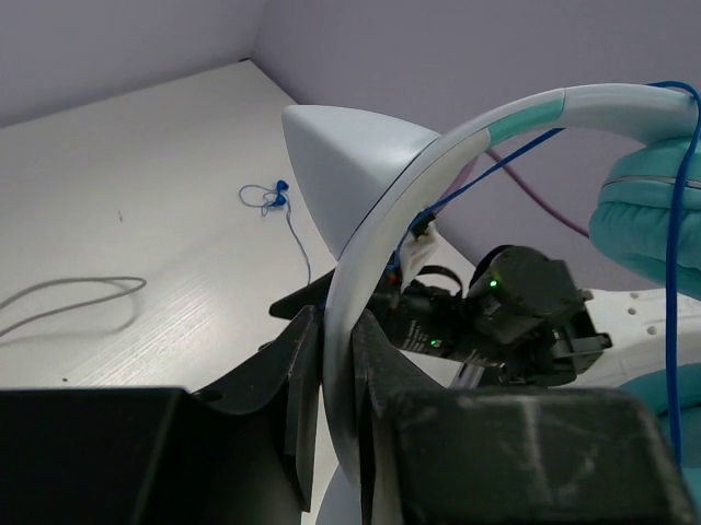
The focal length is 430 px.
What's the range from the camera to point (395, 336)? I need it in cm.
Looks like 34.5 centimeters.
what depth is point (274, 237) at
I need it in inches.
Roughly 26.5 inches.
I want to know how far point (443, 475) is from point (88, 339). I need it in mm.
I'd say 543 millimeters.
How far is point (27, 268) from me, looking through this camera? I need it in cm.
Maybe 48.5 centimeters.
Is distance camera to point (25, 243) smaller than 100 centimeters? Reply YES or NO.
YES.
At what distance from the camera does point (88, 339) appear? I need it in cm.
Somewhere near 47.5 centimeters.
